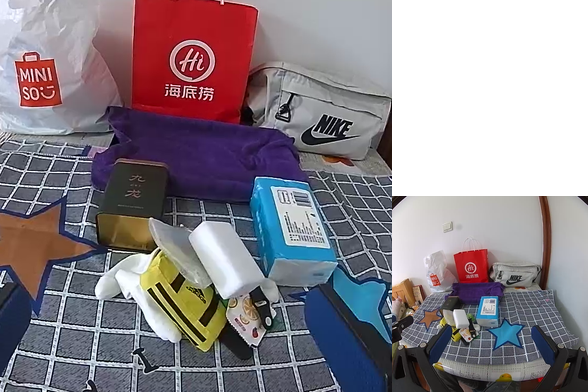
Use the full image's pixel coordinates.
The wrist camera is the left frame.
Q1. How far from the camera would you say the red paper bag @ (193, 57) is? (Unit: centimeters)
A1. 58.1 cm

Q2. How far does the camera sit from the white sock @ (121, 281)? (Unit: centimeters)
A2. 35.1 cm

